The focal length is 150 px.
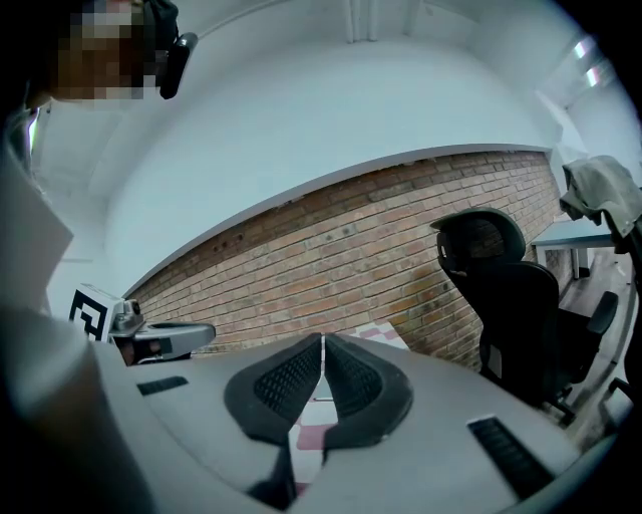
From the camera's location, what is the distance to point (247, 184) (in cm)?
61.9

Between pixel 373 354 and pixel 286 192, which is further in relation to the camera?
pixel 286 192

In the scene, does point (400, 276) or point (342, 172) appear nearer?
point (342, 172)

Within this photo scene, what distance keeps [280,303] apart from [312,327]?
0.196 m

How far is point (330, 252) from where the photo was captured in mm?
697

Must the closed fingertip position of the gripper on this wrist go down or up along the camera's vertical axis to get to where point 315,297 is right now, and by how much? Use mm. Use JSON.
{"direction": "down", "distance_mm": 140}

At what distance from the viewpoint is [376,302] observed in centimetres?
66.1

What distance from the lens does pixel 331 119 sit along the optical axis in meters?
0.581

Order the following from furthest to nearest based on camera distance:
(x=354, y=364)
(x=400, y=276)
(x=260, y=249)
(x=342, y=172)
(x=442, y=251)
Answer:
(x=260, y=249), (x=400, y=276), (x=342, y=172), (x=442, y=251), (x=354, y=364)

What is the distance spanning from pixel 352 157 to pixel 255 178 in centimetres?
43.9

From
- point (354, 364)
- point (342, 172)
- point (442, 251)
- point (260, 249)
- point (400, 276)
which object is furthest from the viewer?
point (260, 249)

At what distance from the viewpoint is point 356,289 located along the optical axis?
2.216ft

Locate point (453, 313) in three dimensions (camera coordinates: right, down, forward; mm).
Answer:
(663, 290, 604)

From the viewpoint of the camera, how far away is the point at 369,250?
2.216 feet

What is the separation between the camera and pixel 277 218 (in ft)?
2.414

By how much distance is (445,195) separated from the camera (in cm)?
63.2

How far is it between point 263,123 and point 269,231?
1.946ft

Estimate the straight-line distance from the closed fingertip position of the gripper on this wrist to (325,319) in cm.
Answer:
63.0

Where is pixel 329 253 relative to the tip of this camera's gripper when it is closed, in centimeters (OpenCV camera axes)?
(3.5, -6.7, 59.1)

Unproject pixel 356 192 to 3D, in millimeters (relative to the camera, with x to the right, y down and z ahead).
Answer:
(160, -310, 691)

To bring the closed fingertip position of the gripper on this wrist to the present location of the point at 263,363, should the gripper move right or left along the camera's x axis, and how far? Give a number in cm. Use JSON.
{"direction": "left", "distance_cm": 2.2}

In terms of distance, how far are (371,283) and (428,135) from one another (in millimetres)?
774

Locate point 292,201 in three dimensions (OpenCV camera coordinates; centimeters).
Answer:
(-15.5, -27.7, 72.8)

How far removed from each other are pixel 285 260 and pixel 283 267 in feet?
0.117

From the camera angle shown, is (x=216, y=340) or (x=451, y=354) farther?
(x=216, y=340)

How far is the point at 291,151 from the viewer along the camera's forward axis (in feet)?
1.962

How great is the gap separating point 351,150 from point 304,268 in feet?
1.871
